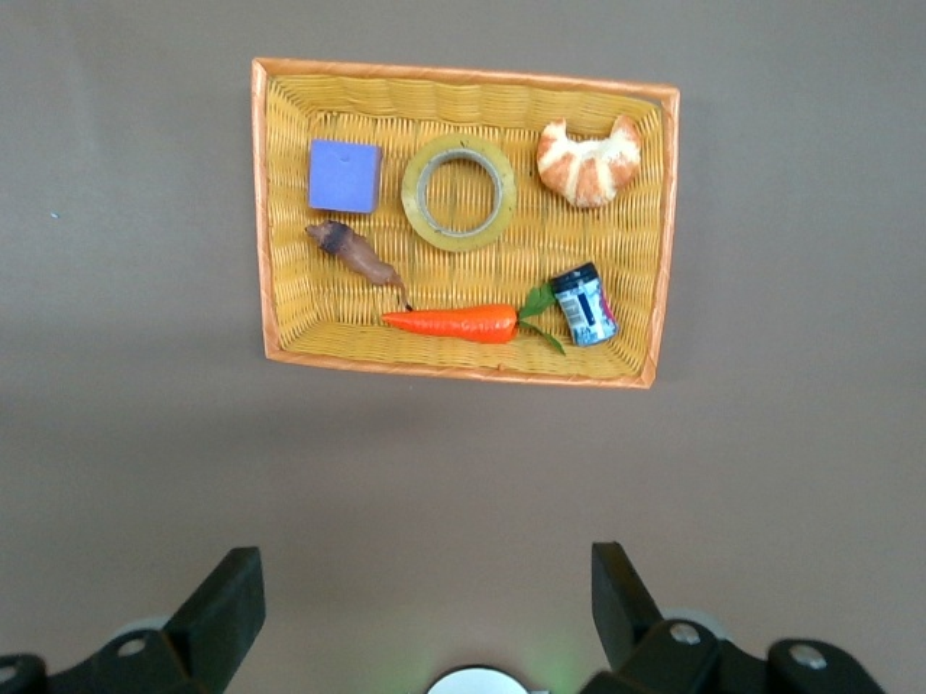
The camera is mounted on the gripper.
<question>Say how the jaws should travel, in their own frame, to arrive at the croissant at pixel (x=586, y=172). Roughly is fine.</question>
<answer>13 centimeters to the right, 18 centimeters up and 39 centimeters forward.</answer>
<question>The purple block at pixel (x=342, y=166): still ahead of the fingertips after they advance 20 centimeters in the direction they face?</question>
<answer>Yes.</answer>
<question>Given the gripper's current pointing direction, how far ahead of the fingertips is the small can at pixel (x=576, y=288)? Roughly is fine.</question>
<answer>40 centimeters.</answer>
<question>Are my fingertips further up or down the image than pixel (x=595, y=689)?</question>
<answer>Up.</answer>
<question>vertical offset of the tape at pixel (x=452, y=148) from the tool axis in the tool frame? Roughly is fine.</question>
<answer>21 centimeters up.</answer>
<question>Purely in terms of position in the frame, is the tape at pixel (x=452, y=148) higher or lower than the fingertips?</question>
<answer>Higher.</answer>
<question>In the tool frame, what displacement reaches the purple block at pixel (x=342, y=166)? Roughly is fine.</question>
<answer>10 centimeters to the left, 19 centimeters up and 38 centimeters forward.</answer>
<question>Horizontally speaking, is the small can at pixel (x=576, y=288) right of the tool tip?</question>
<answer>Yes.</answer>
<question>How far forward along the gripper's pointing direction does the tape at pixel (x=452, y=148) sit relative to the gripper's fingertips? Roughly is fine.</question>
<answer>40 centimeters.</answer>
